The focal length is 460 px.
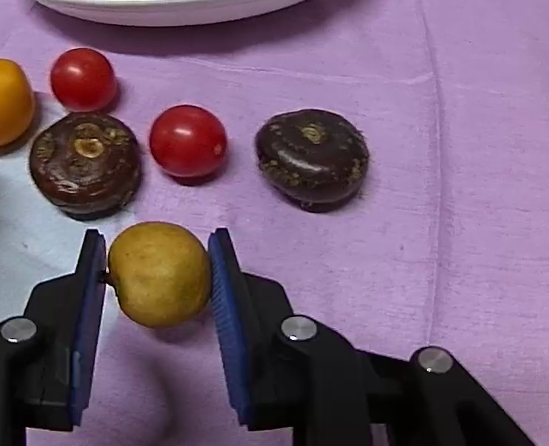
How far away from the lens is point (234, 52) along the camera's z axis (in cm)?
21.3

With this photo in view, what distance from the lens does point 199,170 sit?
0.525 feet

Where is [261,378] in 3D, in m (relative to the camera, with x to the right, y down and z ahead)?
(-0.001, 0.028, 0.079)

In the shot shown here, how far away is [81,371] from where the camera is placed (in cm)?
7.5

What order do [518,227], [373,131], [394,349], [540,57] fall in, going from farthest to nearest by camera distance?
[540,57], [373,131], [518,227], [394,349]

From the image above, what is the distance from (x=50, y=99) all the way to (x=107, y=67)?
0.126ft

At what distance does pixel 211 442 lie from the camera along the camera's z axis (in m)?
0.12

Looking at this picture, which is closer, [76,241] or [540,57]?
[76,241]

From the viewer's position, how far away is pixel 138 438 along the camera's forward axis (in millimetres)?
124

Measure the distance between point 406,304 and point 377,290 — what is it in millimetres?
11

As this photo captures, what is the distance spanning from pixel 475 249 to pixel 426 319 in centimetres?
3.4

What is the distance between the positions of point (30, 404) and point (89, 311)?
0.090ft

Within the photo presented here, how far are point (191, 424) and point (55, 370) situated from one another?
68 millimetres

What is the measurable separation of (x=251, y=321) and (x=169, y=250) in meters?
0.03

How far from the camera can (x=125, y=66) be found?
0.21 m

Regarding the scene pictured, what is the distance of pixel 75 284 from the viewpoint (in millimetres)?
91

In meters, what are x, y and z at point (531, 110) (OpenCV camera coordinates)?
(0.127, -0.045, 0.190)

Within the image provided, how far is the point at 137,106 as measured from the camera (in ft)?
0.63

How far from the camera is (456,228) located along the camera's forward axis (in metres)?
0.16

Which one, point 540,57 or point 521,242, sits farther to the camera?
point 540,57

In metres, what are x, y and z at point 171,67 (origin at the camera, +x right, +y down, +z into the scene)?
(-0.049, -0.075, 0.206)

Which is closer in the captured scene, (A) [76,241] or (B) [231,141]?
(A) [76,241]

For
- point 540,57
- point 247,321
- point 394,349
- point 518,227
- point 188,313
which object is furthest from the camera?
point 540,57
